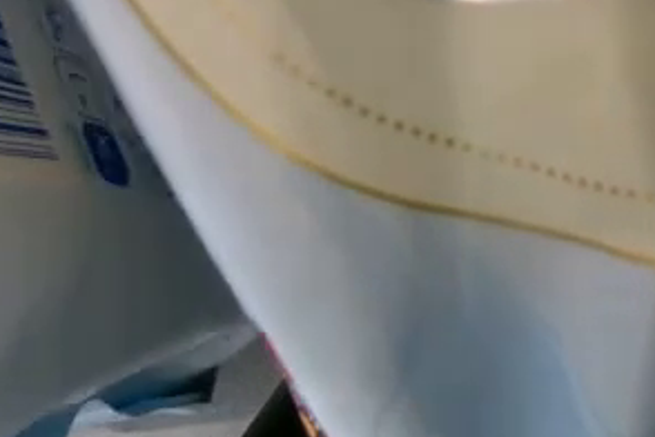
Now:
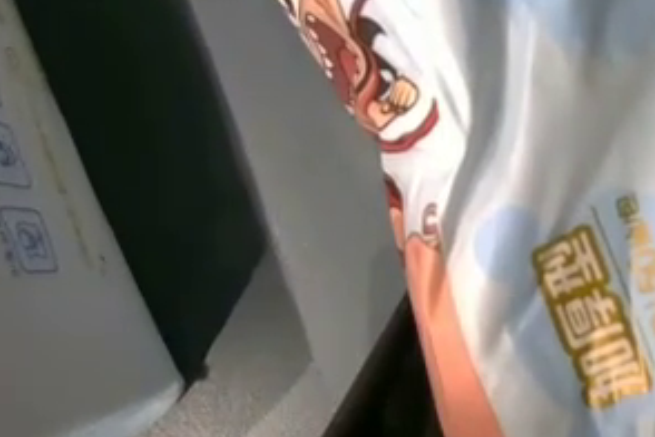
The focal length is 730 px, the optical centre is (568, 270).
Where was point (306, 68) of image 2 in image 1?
hidden
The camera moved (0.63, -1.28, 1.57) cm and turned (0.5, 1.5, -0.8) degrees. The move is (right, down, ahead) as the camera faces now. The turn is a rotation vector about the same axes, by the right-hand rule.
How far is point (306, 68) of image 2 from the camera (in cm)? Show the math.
Match in image 1: hidden, so can't triangulate
Depth ~ 16.1 cm
